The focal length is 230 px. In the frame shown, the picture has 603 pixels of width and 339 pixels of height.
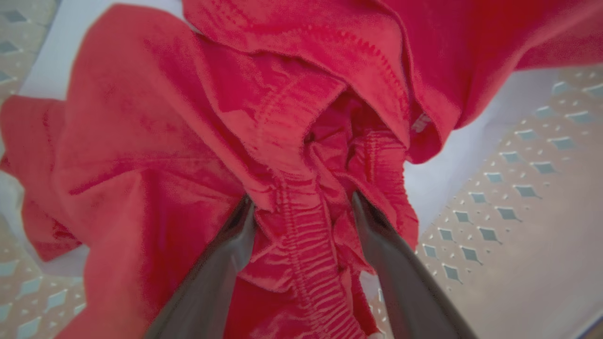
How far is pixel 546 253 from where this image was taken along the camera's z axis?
82 millimetres

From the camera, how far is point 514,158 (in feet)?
0.348

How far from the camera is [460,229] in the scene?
4.56 inches

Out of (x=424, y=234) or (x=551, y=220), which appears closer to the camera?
(x=551, y=220)

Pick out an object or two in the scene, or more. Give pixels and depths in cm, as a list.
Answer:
- cream perforated basket [518,188]: 10.0 cm

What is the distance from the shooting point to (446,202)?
5.12 inches

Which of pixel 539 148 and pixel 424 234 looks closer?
pixel 539 148

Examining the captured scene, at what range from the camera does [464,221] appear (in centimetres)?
11.6

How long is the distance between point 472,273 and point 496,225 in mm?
24

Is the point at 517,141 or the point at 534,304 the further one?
the point at 517,141

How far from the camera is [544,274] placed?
8.0 cm

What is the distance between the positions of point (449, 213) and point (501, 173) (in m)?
0.032

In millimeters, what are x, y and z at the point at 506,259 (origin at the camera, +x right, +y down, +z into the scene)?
(85, 34, 93)

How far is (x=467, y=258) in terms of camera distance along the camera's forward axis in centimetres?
10.7

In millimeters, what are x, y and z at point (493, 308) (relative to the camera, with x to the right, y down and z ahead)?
(78, 53, 89)

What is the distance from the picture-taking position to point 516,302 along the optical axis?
84 millimetres

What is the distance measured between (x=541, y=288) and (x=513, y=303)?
11mm
